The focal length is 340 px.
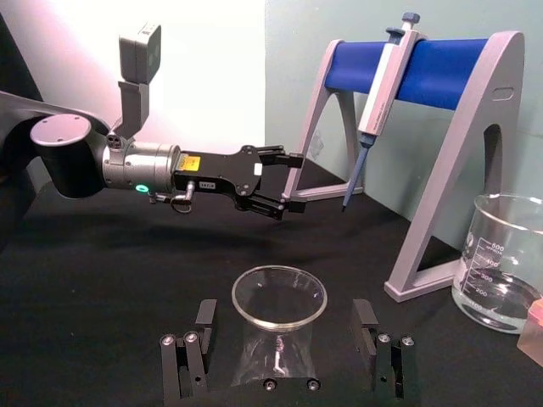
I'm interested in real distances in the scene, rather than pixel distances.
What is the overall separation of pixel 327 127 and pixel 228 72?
1.371ft

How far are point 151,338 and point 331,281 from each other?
0.208 meters

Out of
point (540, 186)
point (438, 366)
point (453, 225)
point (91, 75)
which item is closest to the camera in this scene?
point (438, 366)

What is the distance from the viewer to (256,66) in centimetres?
101.1

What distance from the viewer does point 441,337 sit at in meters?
0.325

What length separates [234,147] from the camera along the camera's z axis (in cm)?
110.8

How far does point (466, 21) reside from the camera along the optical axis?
0.412 metres

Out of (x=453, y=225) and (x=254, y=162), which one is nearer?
(x=254, y=162)

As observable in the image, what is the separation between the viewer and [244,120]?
3.530 ft

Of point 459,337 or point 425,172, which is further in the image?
point 425,172

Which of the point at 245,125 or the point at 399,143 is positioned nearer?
the point at 399,143

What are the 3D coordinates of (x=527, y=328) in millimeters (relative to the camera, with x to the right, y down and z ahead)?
(235, 114, 302)

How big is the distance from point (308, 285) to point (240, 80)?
3.107ft

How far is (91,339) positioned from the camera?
312mm

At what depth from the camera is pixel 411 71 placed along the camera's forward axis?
1.236 feet

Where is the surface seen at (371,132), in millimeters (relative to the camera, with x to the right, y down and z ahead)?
(122, -85, 398)

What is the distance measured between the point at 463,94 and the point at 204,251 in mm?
348

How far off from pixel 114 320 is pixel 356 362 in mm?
239

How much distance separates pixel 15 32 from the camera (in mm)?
833

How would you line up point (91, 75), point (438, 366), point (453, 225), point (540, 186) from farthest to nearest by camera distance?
1. point (91, 75)
2. point (453, 225)
3. point (540, 186)
4. point (438, 366)

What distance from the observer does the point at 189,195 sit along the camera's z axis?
1.161 feet

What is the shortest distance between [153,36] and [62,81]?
0.814 meters

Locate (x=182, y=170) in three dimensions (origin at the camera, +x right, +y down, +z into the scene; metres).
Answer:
(-0.095, -0.037, 0.365)
